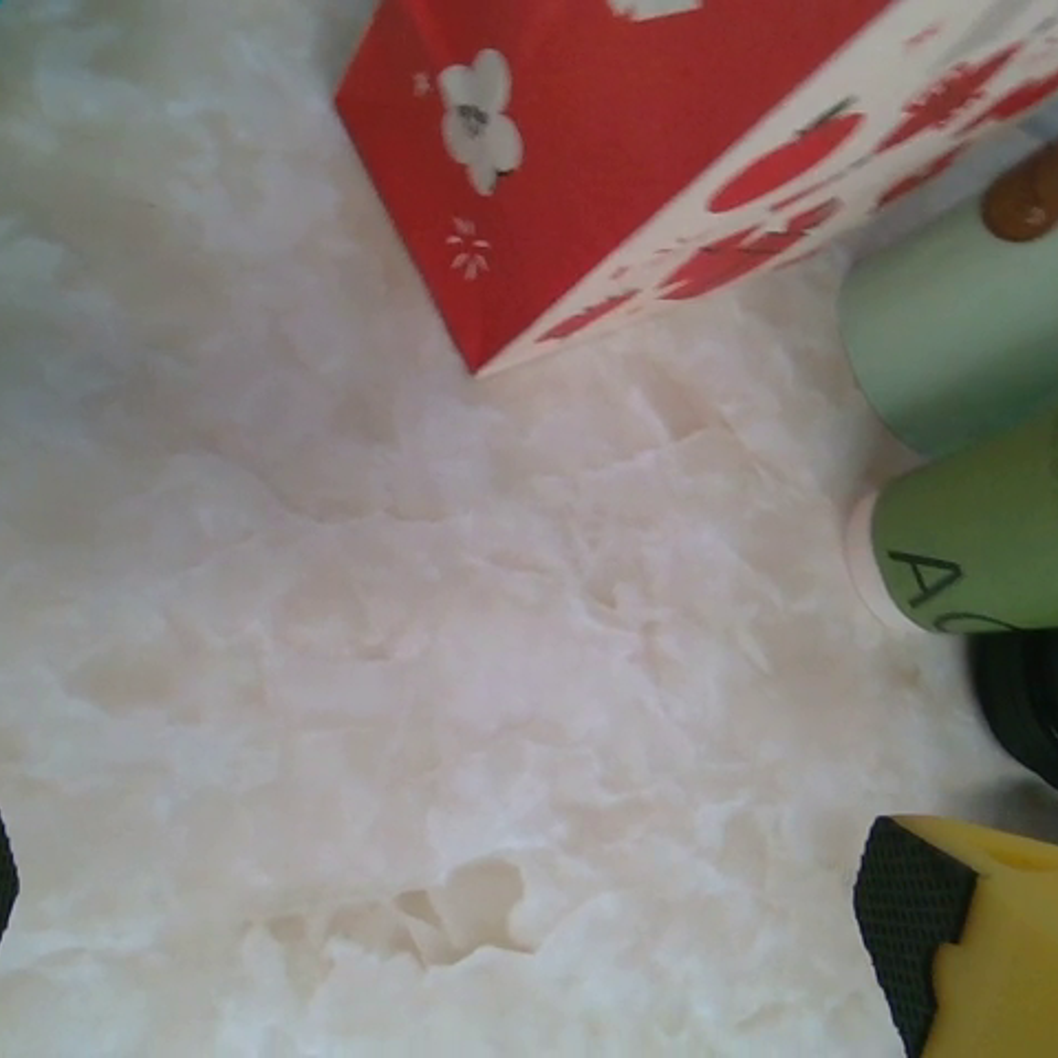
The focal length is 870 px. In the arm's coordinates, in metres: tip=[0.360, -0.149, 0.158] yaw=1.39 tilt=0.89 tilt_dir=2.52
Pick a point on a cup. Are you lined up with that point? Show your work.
Cup: at (1012, 534)
Spot straight below the gripper: (166, 836)
Error right in the image ≈ 0.244 m
Error up in the image ≈ 0.094 m
Image right, in the arm's axes = (cos(yaw), sin(yaw)) = (cos(1.39), sin(1.39)) = (0.180, 0.984)
Image up, in the arm's axes = (-sin(yaw), cos(yaw)) = (-0.984, 0.180)
Move = error right × image right + error up × image up = 0.244 × (0.180, 0.984) + 0.094 × (-0.984, 0.180) = (-0.049, 0.257) m
Target = tip + move = (0.360, -0.149) + (-0.049, 0.257) = (0.311, 0.108) m
Distance to move = √((-0.049)² + 0.257²) = 0.262 m
Lined up (within 0.02 m)? 0.262 ≥ 0.02, so no
